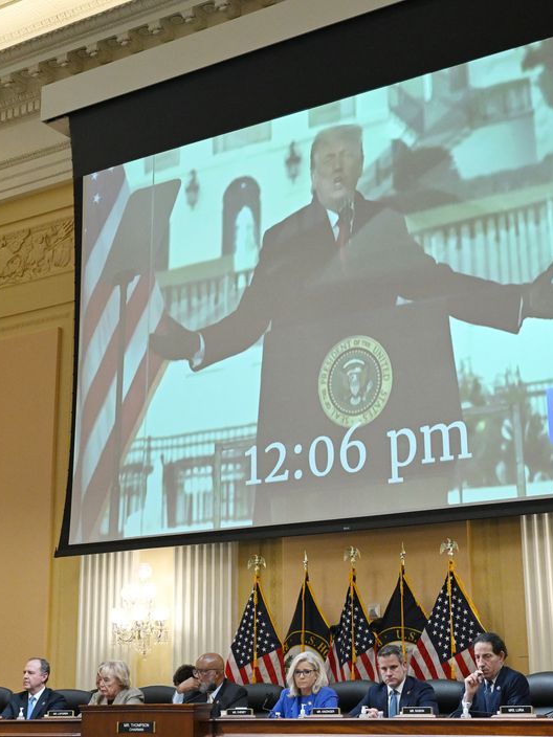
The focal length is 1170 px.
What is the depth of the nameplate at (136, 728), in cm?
567.2
